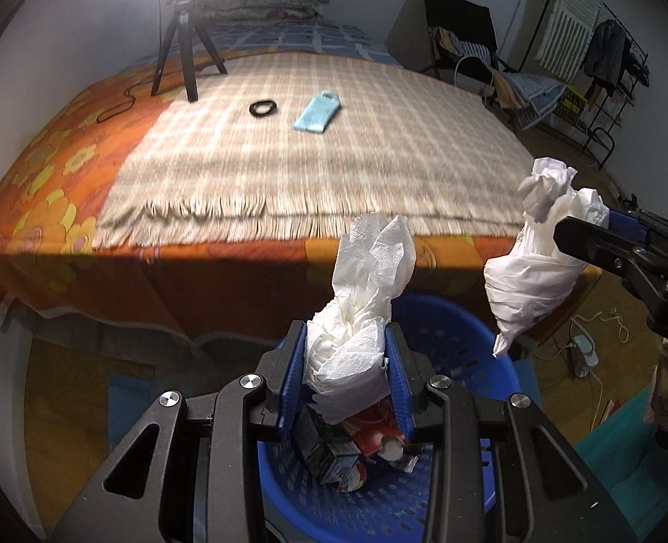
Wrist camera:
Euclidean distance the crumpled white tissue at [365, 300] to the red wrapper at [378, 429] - 29.2 cm
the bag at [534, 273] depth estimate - 11.7 cm
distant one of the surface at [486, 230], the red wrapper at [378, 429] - the red wrapper at [378, 429]
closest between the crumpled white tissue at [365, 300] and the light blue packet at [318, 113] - the crumpled white tissue
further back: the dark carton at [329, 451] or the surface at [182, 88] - the surface at [182, 88]
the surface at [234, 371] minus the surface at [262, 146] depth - 17.0 cm
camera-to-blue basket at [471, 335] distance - 25.3 cm
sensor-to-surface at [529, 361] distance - 50.6 cm
